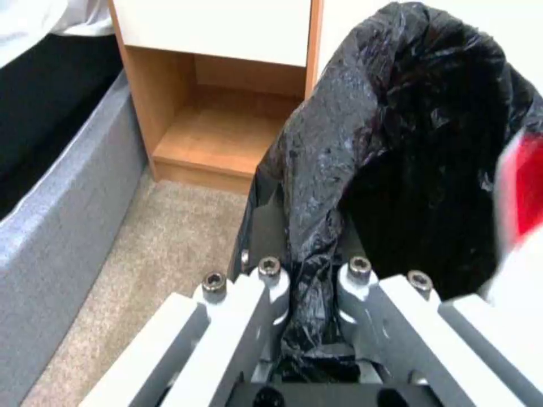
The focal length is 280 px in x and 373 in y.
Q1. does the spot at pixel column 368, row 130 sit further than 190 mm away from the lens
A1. No.

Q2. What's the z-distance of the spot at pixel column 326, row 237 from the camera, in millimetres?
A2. Close to 97 mm.

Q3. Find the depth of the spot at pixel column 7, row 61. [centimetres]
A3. I'd say 37.3 cm.

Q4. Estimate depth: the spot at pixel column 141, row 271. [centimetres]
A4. The spot at pixel column 141, row 271 sits about 58.0 cm away.

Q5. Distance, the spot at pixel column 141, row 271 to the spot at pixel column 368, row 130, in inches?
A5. Estimated: 22.9 in.

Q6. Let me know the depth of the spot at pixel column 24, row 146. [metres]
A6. Estimated at 0.435 m.

